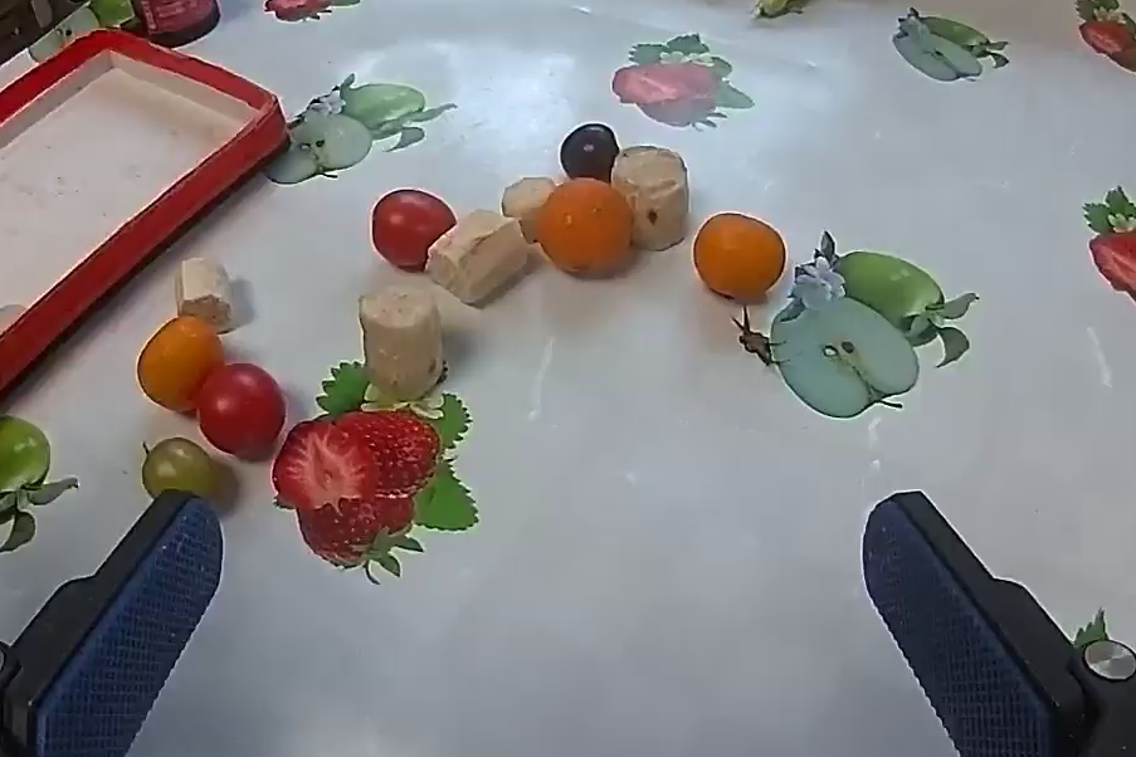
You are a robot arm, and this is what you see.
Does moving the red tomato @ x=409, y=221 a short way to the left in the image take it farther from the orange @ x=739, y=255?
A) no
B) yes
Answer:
B) yes
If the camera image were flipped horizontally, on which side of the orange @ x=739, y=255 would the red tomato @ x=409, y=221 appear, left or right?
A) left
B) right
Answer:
B) right
